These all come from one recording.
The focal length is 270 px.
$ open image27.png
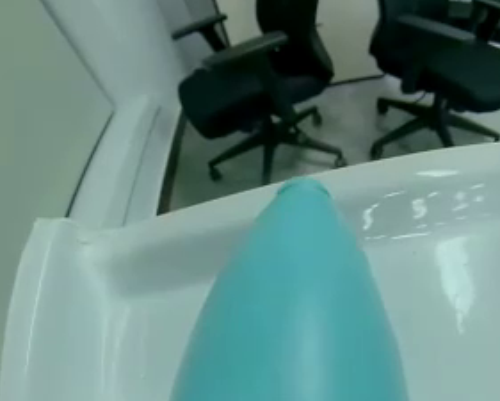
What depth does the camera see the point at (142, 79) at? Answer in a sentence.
From the lens, the point at (142, 79) is about 1.60 metres away.
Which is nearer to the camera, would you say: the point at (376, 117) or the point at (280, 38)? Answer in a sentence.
In the comparison between the point at (376, 117) and the point at (280, 38), the closer to the camera is the point at (280, 38).
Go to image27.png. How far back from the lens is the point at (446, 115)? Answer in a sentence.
The photo places the point at (446, 115) at a depth of 1.14 metres.
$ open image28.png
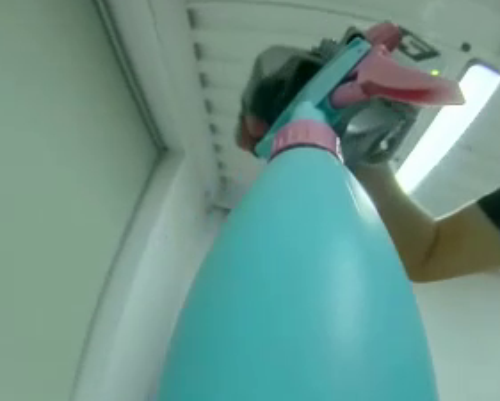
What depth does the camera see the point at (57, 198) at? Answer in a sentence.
From where the picture was taken, the point at (57, 198) is about 1.33 metres away.
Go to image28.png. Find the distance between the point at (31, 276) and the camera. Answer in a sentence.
The depth of the point at (31, 276) is 1.15 metres.
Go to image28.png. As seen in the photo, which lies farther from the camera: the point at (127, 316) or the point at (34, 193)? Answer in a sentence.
Between the point at (127, 316) and the point at (34, 193), the more distant from the lens is the point at (127, 316).
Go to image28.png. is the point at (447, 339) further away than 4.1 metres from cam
Nope.
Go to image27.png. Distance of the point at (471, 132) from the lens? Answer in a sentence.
Measured from the camera, the point at (471, 132) is 1.20 metres away.
